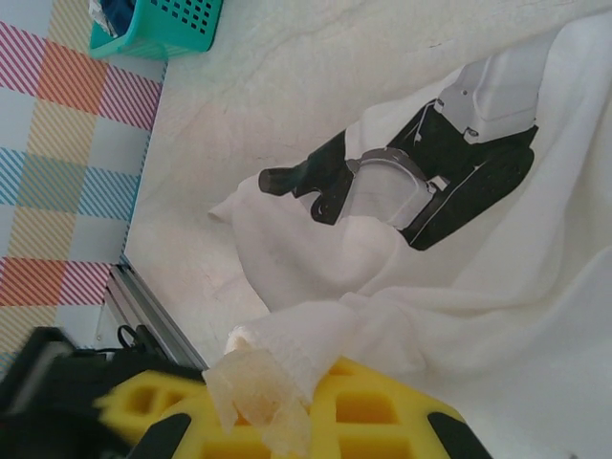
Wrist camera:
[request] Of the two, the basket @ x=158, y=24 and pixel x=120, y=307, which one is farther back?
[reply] Pixel x=120, y=307
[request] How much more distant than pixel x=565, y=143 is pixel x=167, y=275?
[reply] About 13.8 inches
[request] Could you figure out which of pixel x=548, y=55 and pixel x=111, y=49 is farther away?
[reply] Pixel x=111, y=49
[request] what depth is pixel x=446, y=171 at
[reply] About 7.3 inches
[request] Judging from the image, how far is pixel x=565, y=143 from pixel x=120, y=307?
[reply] About 26.0 inches
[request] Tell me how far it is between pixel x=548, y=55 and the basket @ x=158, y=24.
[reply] About 16.1 inches
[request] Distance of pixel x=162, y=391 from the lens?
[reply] About 5.5 inches
